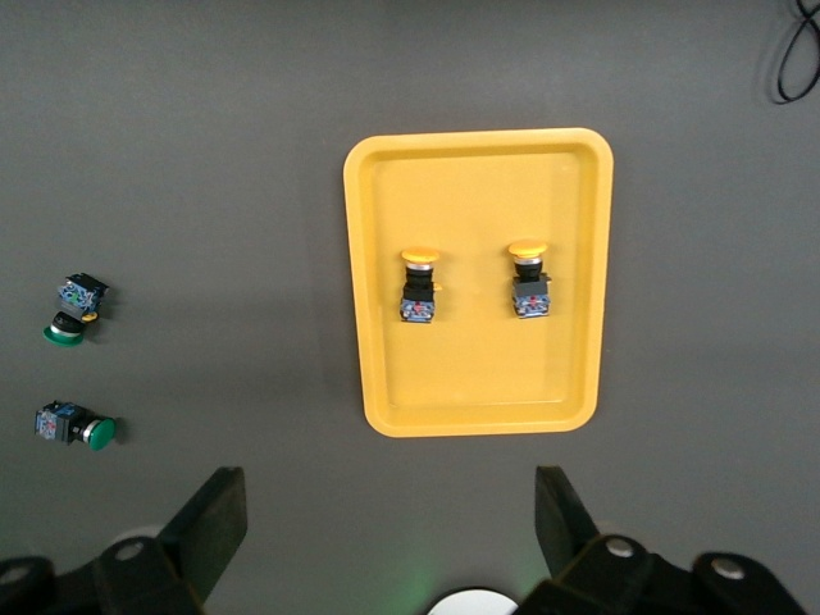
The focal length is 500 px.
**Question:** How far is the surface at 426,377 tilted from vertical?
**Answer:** approx. 89 degrees

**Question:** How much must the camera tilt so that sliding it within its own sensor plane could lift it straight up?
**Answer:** approx. 72 degrees

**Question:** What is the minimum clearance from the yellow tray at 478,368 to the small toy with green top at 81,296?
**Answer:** approx. 0.28 meters

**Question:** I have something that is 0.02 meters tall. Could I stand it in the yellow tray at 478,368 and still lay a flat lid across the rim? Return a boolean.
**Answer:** true

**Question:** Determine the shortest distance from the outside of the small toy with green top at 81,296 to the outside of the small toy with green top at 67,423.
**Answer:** approx. 0.09 meters

